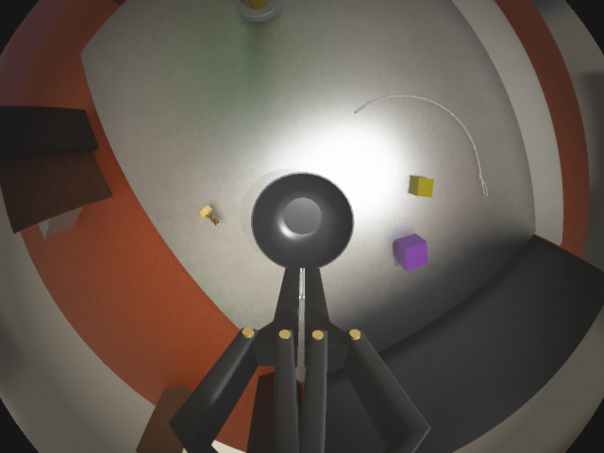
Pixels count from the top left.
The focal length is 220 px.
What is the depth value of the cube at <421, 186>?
About 36.7 cm.
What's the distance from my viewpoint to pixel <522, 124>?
Depth: 32.6 cm.
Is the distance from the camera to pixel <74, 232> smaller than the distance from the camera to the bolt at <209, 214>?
no
